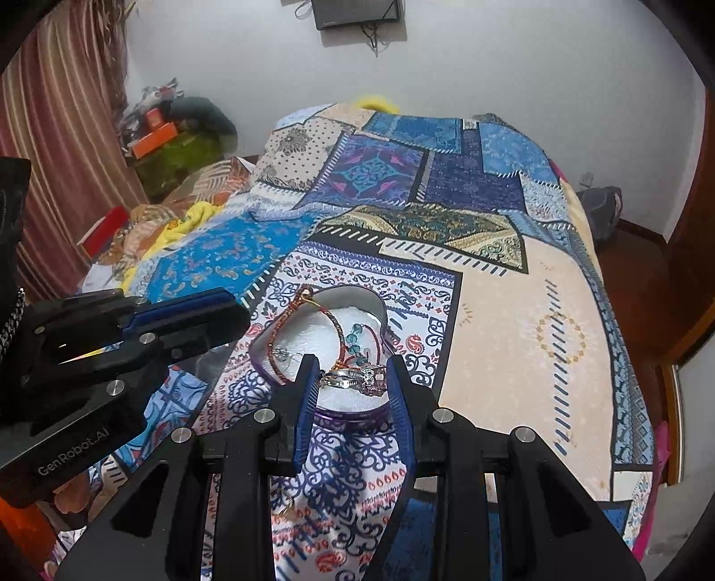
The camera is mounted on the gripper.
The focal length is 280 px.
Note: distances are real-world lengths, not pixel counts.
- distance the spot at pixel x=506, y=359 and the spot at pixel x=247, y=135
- 180.7 centimetres
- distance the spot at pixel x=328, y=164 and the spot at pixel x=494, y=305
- 45.7 centimetres
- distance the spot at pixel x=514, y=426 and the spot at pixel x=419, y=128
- 72.7 centimetres
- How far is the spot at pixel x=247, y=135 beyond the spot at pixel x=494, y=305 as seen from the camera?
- 122.1 centimetres
